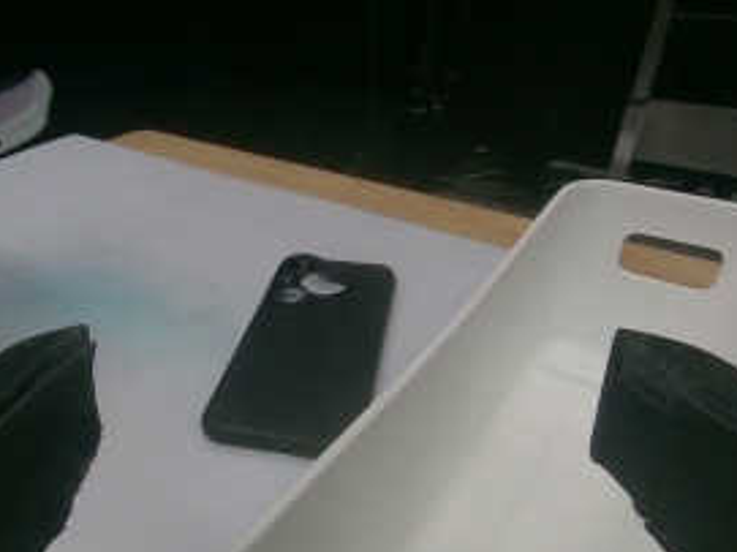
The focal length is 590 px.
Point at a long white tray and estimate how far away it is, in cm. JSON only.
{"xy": [452, 539], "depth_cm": 23.0}
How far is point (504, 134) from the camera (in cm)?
183.6
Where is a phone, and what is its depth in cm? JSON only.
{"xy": [300, 376], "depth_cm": 30.1}
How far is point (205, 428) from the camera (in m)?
0.281
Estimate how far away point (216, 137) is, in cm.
168.6
